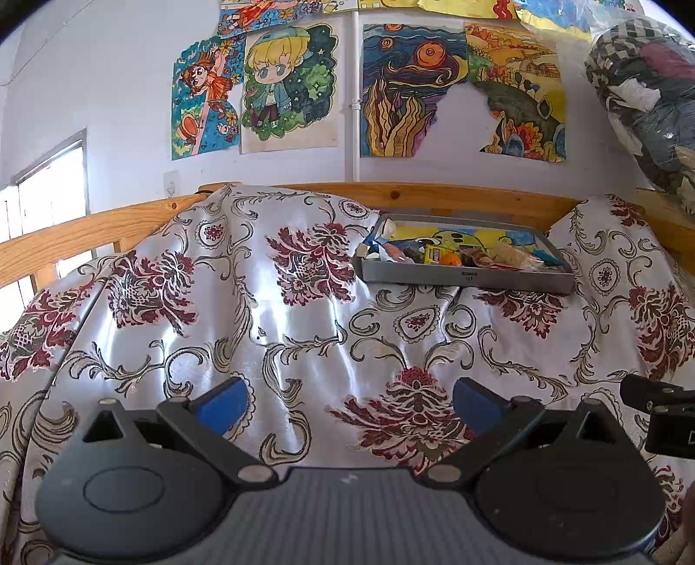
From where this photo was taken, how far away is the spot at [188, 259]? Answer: The camera is 438 millimetres from the spot at [188, 259].
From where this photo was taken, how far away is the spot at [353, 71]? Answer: The camera is 642 millimetres from the spot at [353, 71].
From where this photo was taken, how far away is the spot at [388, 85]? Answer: The camera is 647 millimetres from the spot at [388, 85].
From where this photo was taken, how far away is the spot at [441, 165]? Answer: The camera is 701 millimetres from the spot at [441, 165].
